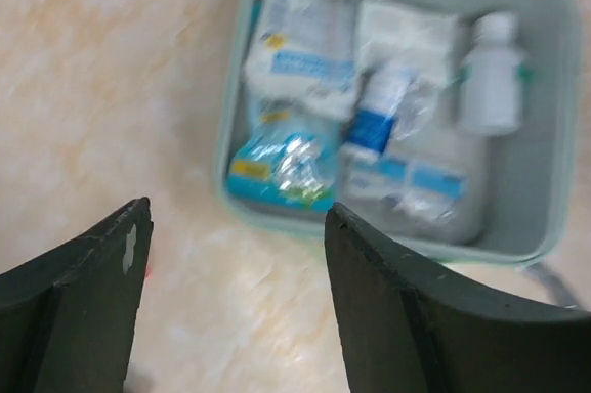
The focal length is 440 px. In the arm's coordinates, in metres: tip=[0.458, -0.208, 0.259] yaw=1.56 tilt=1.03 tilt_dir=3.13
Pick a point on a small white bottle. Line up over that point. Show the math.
Small white bottle: pixel (491, 76)
Where the gripper would land: (235, 223)
Gap right in the image ≈ 0.211 m
Gap up in the image ≈ 0.118 m
Image right, in the arm's axes = (cos(yaw), sin(yaw)) = (cos(1.56), sin(1.56)) = (0.011, 1.000)
Image up, in the arm's axes = (-sin(yaw), cos(yaw)) = (-1.000, 0.011)
Move = gap right × image right + gap up × image up = 0.211 × (0.011, 1.000) + 0.118 × (-1.000, 0.011) = (-0.116, 0.212) m
New position = tip + move = (0.458, -0.208) + (-0.116, 0.212) = (0.342, 0.004) m
Distance to move = √((-0.116)² + 0.212²) = 0.242 m
Lined up to begin with (within 0.02 m)? 0.242 ≥ 0.02, so no
